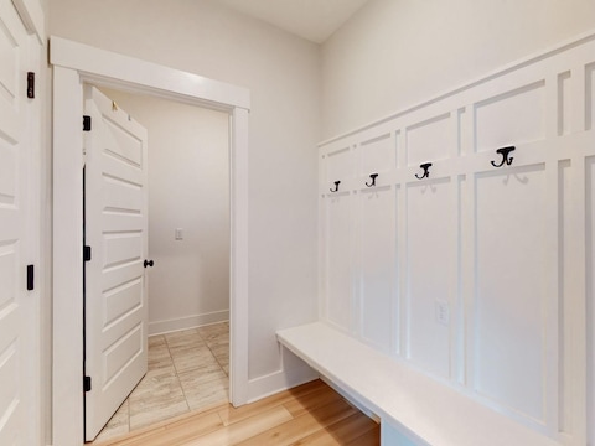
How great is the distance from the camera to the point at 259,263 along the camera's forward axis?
2.26m

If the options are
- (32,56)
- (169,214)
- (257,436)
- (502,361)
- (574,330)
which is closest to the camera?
(574,330)

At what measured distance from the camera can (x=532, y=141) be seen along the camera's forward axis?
1103 millimetres

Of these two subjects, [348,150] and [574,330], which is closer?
[574,330]

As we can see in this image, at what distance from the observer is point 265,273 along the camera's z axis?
229 centimetres

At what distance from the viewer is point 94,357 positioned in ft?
6.25

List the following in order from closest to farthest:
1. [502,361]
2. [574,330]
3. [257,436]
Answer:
[574,330] → [502,361] → [257,436]

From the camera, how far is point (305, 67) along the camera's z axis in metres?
2.44

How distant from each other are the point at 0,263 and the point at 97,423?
4.18 feet

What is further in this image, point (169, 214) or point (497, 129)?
point (169, 214)

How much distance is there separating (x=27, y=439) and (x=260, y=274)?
132 cm

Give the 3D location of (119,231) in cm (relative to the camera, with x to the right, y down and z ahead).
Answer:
(-115, 5, 216)

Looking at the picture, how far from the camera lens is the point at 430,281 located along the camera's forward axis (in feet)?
5.00

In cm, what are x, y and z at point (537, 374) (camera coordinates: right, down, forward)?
(91, 57, 108)

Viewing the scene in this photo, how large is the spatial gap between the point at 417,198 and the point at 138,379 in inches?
96.0

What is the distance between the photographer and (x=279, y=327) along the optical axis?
7.65ft

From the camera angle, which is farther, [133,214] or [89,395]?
[133,214]

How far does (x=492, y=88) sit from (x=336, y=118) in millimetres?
1212

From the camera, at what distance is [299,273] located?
2411 millimetres

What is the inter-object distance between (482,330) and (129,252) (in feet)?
7.36

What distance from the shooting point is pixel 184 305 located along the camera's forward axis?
376 cm

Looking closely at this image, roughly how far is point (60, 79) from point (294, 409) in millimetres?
2343

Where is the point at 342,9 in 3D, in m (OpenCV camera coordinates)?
(0.31, -1.44, 2.06)
